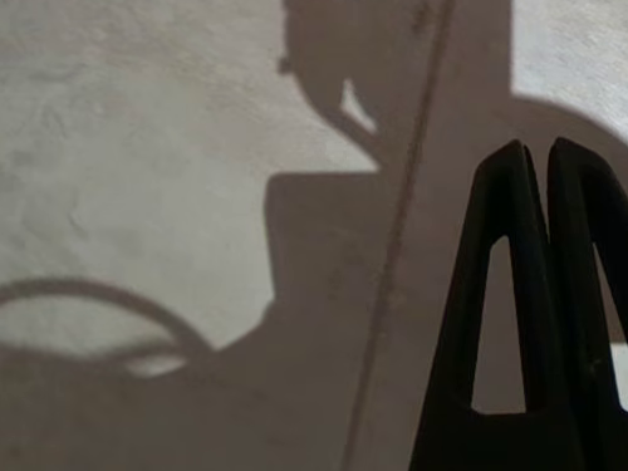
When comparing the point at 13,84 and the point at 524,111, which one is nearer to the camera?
the point at 524,111

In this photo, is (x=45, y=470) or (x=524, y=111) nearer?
(x=524, y=111)

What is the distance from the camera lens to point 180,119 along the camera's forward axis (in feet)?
0.884

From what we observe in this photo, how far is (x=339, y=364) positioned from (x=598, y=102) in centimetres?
11.7

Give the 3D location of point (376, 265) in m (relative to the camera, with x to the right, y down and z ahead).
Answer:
(0.020, 0.010, 0.260)

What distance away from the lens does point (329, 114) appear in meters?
0.257

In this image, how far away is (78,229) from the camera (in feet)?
0.932

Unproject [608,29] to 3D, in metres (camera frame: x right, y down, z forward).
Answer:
(0.087, -0.062, 0.231)

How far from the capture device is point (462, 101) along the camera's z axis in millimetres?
245

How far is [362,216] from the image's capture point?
0.259m

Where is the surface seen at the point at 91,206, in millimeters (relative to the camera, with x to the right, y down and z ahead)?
(-70, -10, 282)

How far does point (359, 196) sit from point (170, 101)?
2.65 inches

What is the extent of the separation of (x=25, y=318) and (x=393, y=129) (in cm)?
13.9

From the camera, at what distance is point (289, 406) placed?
0.275 metres

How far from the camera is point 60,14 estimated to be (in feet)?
0.899

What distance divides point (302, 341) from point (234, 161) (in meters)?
0.061

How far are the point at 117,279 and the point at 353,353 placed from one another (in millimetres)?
81

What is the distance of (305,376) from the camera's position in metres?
0.272

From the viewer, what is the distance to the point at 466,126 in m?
0.246

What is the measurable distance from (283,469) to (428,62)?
141 millimetres
